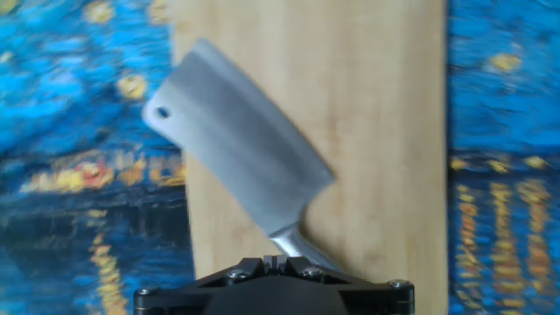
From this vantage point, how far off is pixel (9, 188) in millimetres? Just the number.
378
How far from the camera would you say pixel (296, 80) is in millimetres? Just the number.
348
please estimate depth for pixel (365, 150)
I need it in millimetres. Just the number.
356
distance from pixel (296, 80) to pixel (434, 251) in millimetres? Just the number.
203
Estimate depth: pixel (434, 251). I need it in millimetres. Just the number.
368
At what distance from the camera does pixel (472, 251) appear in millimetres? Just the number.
383
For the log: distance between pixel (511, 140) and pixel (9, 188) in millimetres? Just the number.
475
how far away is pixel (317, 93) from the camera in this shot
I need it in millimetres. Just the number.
349
